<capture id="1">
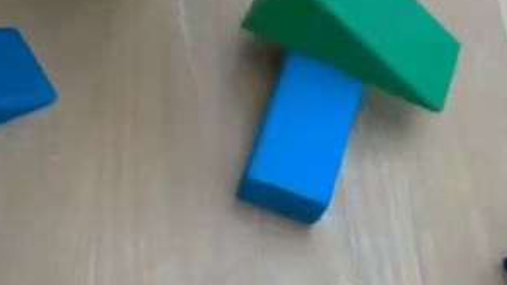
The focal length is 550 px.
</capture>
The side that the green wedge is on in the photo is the right.
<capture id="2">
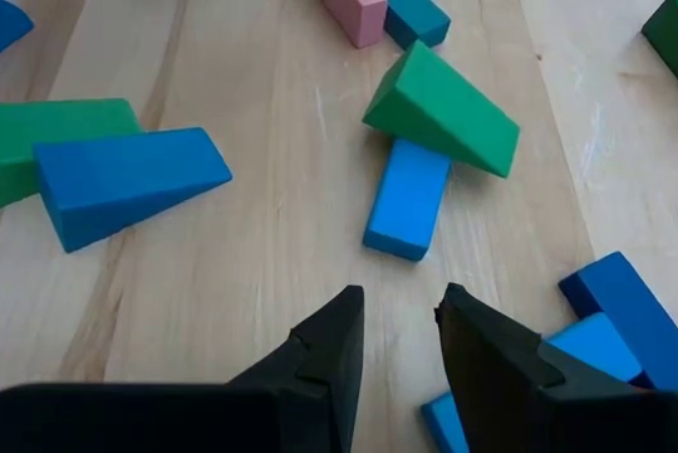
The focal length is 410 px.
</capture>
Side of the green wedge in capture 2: right.
